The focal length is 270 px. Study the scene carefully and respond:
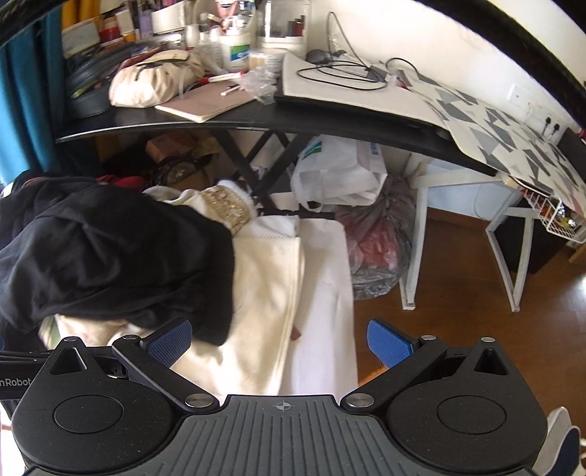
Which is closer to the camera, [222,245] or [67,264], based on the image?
[67,264]

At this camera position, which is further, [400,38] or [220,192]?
[400,38]

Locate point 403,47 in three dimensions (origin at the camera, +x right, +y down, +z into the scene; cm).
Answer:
(44.9, -76.8, 72.3)

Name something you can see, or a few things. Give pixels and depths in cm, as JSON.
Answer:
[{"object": "black garment", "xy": [110, 257], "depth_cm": 35.0}, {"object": "cream garment", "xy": [264, 293], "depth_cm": 47.4}, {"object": "cluttered black desk", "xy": [255, 120], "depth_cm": 48.3}]

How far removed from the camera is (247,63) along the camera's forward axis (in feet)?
2.08

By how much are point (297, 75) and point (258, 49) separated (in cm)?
22.7

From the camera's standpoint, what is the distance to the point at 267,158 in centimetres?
115.2

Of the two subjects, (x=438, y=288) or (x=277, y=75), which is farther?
(x=438, y=288)

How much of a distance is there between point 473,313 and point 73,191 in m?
1.52

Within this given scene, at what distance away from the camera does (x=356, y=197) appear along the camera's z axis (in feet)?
3.00

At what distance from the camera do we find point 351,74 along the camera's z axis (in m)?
0.63

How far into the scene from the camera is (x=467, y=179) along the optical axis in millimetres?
656

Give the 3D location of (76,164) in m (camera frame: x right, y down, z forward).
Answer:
(-0.599, -0.265, 0.608)

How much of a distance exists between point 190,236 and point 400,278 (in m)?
0.94

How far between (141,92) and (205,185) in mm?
534

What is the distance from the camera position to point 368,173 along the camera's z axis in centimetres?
83.2

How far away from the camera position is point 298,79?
1.709 feet

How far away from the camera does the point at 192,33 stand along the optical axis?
584 mm
